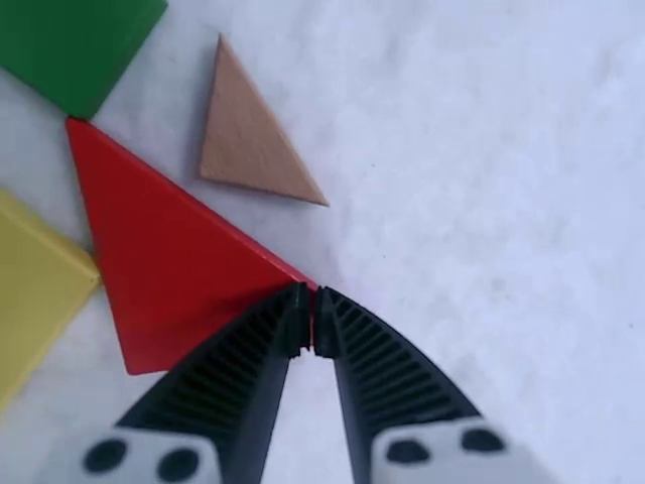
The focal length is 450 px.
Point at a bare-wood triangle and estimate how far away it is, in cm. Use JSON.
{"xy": [247, 151], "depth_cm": 11.6}
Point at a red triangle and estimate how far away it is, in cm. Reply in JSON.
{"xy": [179, 271], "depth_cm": 11.8}
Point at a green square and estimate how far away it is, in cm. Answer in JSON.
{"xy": [68, 47], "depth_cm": 10.6}
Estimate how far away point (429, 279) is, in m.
0.14
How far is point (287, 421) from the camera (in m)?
0.14
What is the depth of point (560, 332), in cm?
14.2
